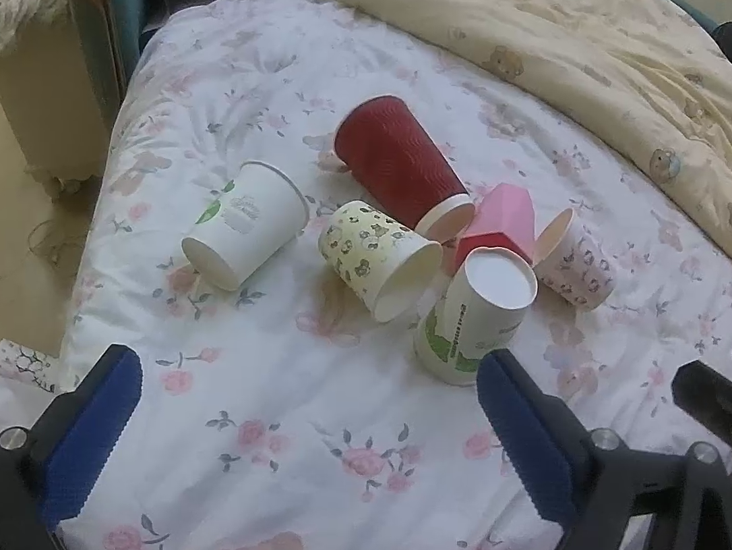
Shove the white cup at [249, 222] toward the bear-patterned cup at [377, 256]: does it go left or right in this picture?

right

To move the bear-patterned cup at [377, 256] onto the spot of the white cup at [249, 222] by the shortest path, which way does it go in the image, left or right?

left

